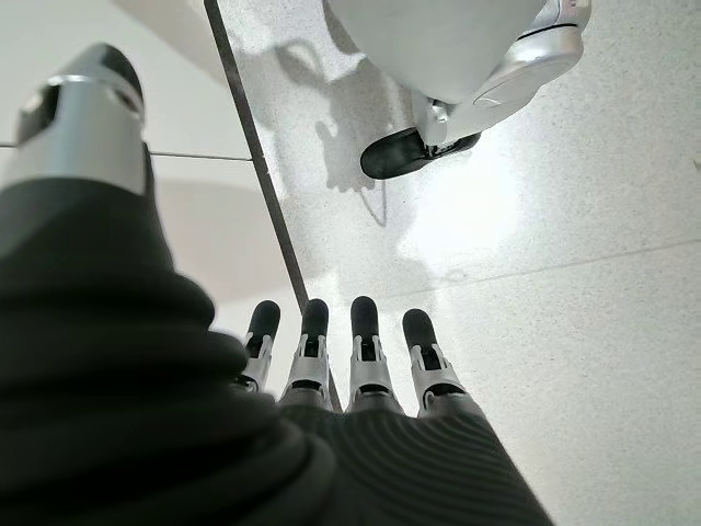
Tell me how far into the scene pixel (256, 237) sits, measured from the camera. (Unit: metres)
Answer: 0.469 metres.
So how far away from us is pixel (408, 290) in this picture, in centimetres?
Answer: 60.2 centimetres.
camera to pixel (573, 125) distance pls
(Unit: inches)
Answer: 19.1 inches.
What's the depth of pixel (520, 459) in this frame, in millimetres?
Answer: 634 millimetres.
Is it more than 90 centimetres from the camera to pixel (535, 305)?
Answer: No.
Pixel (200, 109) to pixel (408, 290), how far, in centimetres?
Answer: 43.7 centimetres.
